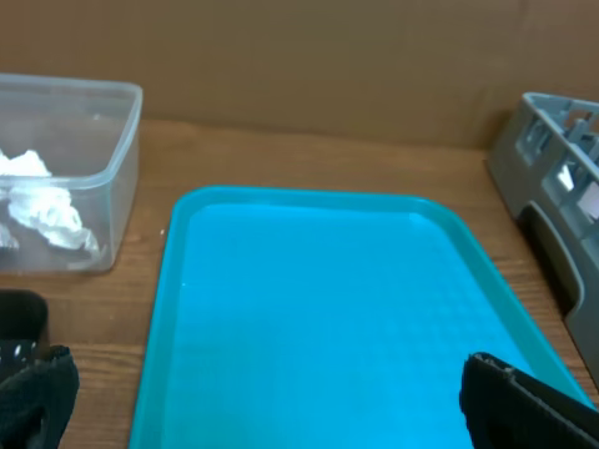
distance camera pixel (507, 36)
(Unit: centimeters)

Roughly 54 centimeters from the viewpoint.

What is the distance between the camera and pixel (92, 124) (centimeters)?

Roughly 40 centimeters.

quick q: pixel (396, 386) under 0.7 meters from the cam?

Yes

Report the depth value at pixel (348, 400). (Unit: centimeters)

Close to 27 centimeters.

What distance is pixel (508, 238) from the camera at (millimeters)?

Around 463 millimeters.

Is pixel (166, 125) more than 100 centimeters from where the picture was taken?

No

